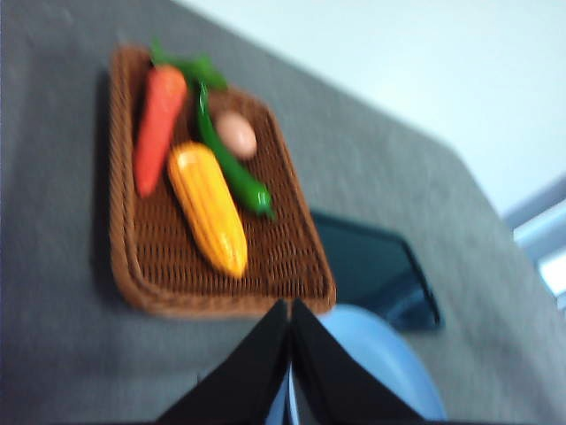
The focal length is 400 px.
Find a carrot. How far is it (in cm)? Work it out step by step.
Pixel: (160, 124)
Opposite edges: (139, 128), (173, 134)
Span in the image = √((173 - 139)² + (134 - 128)²) = 35 px
Actual span ≈ 3.2 cm
Distance from the camera = focal length · actual span / span in the image = 400 · 3.2 / 35 = 36.6 cm
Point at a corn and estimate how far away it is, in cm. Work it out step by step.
Pixel: (208, 210)
Opposite edges: (182, 143), (237, 279)
Span in the image = √((237 - 182)² + (279 - 143)²) = 147 px
Actual span ≈ 13.9 cm
Distance from the camera = focal length · actual span / span in the image = 400 · 13.9 / 147 = 37.8 cm
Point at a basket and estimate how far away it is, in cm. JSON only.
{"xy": [142, 283], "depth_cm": 25.4}
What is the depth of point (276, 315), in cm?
10.8
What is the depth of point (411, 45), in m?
0.868
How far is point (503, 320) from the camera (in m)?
0.702
